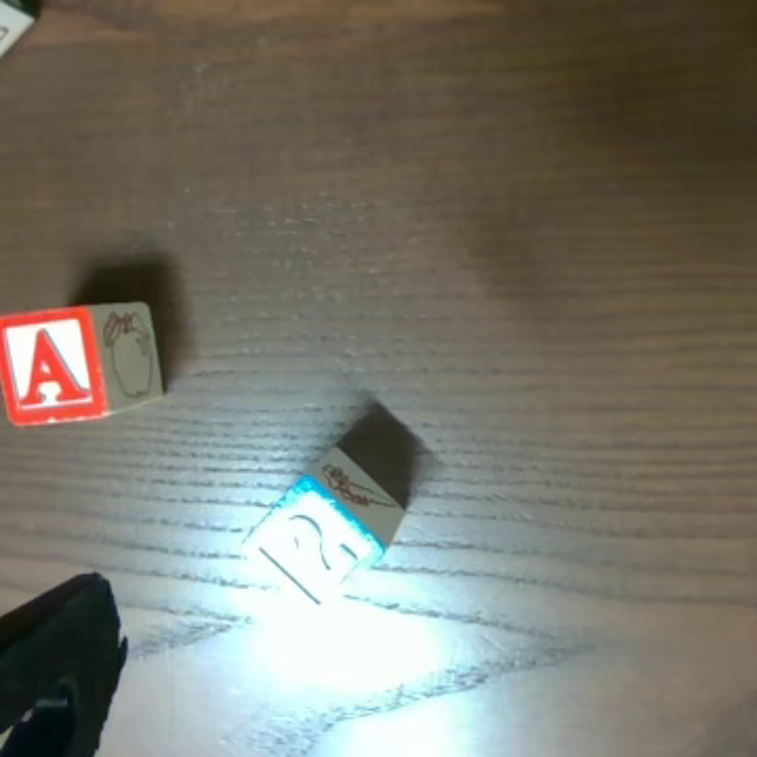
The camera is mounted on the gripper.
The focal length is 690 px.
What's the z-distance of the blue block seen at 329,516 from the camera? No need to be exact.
In camera coordinates, the blue block seen at 329,516 has a depth of 175 mm.
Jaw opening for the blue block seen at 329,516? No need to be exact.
In reality, the blue block seen at 329,516 is 37 mm wide.
